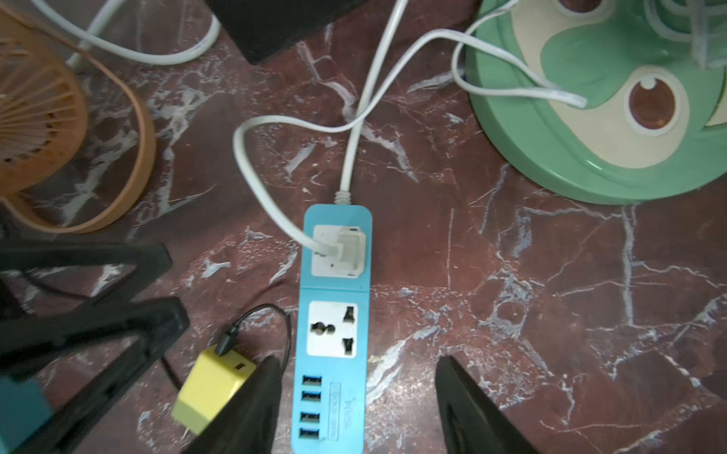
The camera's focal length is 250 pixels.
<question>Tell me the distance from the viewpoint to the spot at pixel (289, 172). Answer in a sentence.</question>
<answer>I'd estimate 219 millimetres.</answer>
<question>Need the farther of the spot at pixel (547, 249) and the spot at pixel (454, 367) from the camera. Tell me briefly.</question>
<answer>Farther: the spot at pixel (547, 249)</answer>
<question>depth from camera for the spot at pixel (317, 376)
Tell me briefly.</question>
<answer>Approximately 175 millimetres.</answer>
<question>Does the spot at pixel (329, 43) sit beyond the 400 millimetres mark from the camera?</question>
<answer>No</answer>
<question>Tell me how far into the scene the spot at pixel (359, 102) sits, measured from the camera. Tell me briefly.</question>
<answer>Roughly 213 millimetres.</answer>
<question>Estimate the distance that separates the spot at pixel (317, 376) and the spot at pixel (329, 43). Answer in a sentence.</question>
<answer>It comes to 254 millimetres.</answer>
